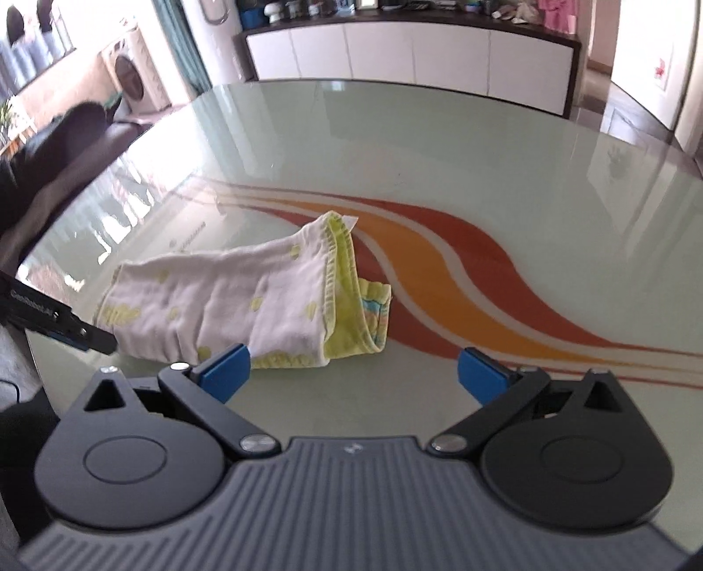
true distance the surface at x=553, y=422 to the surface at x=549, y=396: 2.2 cm
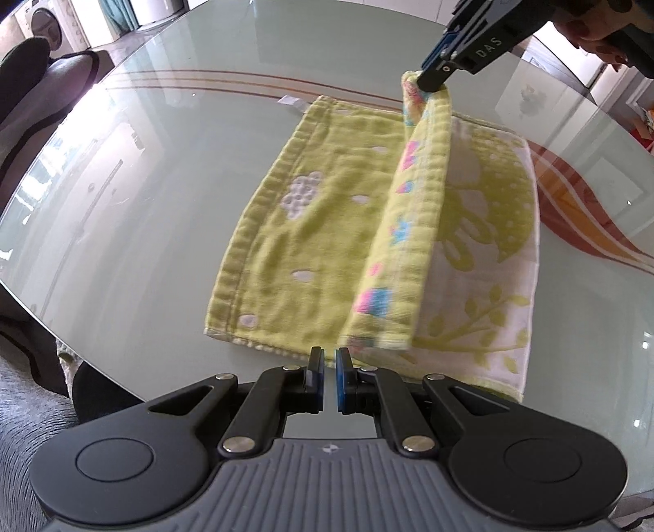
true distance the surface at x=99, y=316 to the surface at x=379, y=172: 23.5 cm
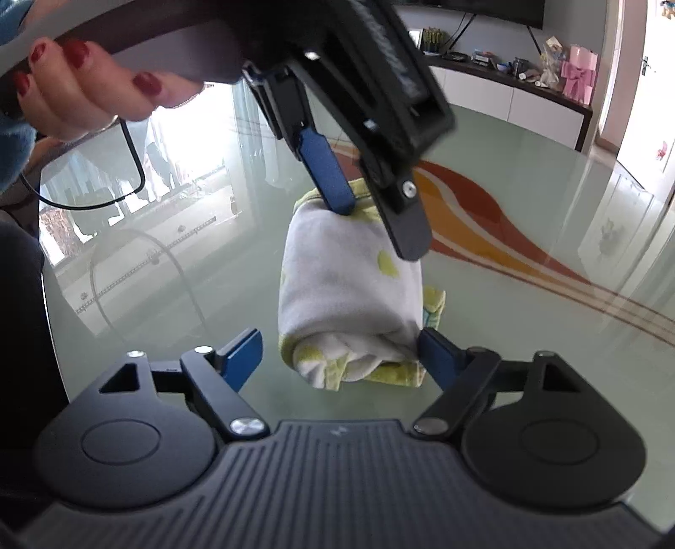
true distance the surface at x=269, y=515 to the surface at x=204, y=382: 4.8 cm
